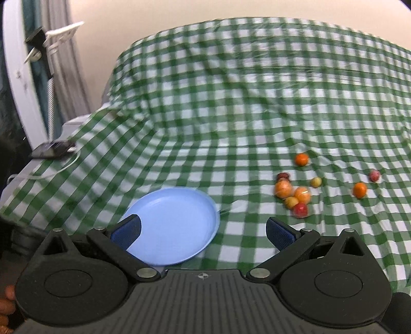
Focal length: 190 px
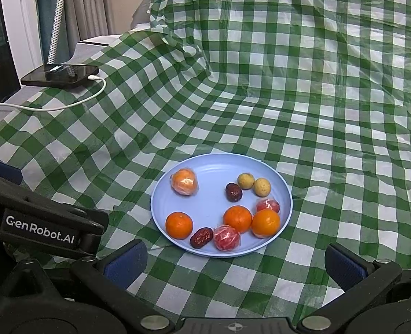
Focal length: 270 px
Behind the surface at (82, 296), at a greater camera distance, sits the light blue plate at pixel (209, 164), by 37 centimetres.
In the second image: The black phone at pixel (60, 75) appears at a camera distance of 42 centimetres.
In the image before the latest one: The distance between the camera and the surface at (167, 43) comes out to 59 centimetres.
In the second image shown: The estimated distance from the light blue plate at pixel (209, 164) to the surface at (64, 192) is 23 centimetres.
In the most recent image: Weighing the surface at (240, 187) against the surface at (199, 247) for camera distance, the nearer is the surface at (199, 247).
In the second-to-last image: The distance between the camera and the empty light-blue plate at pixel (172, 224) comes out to 37 centimetres.
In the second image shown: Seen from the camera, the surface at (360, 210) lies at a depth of 36 centimetres.
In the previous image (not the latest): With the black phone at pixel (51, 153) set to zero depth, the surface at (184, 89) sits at 27 centimetres.
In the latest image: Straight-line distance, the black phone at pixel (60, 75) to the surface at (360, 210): 54 centimetres.
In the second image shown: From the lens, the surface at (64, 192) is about 35 centimetres away.
